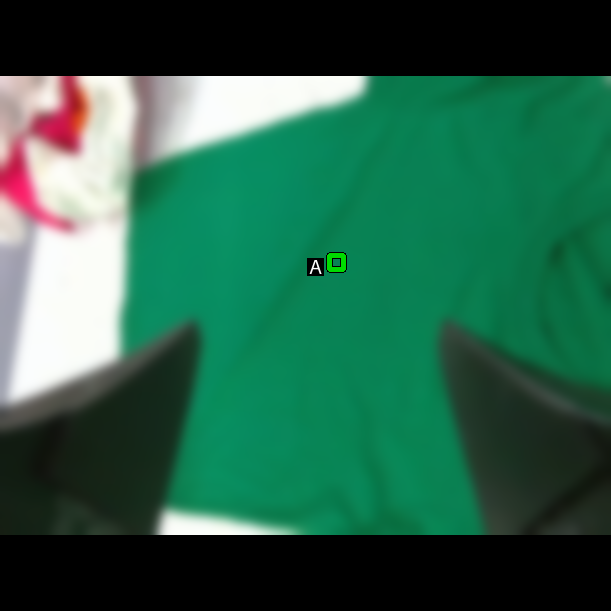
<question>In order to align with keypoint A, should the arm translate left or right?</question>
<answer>right</answer>
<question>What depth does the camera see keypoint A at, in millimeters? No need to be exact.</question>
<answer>432</answer>
